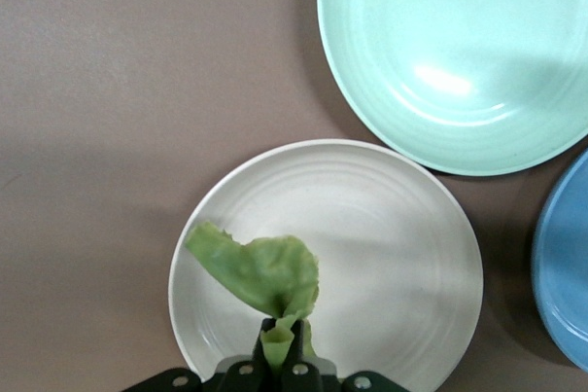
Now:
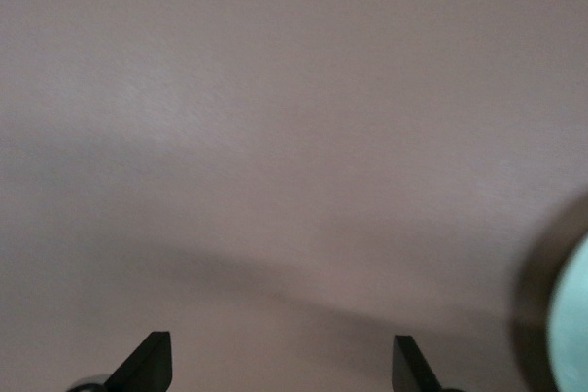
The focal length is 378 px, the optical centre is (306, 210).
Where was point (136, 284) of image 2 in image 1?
out of view
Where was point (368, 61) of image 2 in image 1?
out of view
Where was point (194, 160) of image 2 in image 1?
out of view
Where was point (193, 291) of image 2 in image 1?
out of view
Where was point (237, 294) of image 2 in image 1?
out of view
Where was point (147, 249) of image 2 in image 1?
out of view
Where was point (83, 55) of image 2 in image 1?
out of view
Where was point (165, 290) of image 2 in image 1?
out of view
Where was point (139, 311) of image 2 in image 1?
out of view
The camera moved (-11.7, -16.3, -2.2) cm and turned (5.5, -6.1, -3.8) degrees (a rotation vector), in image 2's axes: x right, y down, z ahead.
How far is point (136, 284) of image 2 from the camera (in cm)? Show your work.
In image 1: out of view, so can't triangulate
Depth ≈ 27.1 cm
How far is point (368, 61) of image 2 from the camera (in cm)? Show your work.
In image 1: out of view, so can't triangulate
Depth ≈ 24.8 cm
